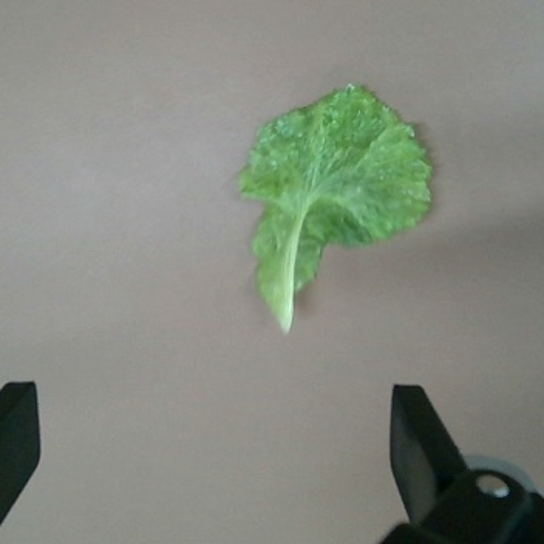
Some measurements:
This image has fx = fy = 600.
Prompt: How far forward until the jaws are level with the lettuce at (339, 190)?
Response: About 0.26m along the axis.

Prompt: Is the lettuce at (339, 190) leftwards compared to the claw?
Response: Nope

